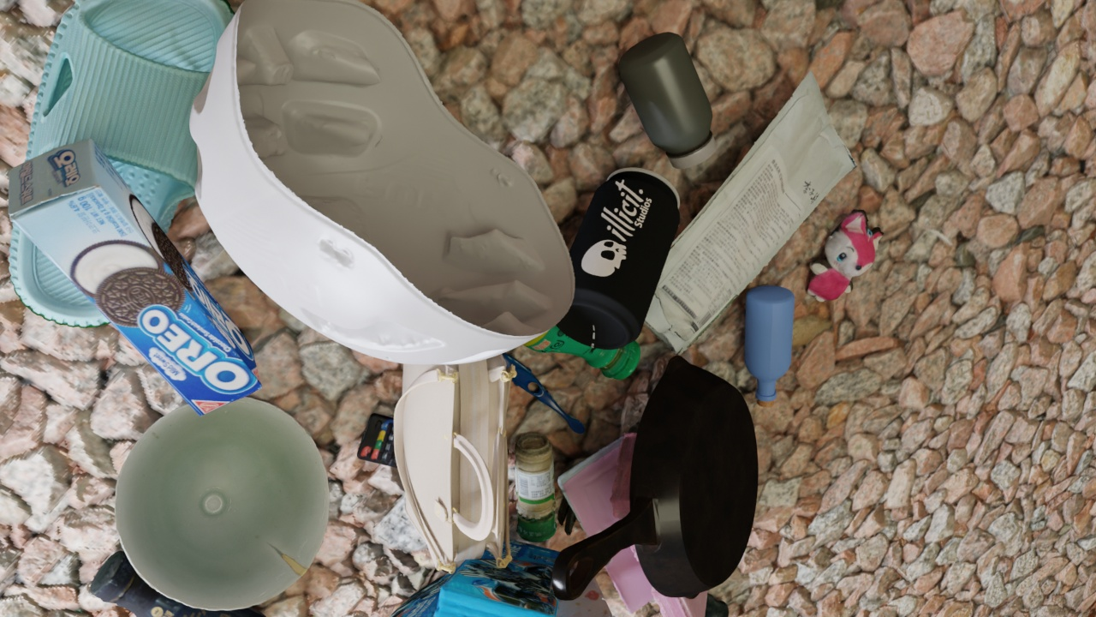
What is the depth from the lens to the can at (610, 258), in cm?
67.2
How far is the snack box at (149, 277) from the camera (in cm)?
55.6
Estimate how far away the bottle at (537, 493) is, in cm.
79.3
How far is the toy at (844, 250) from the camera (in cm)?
82.5
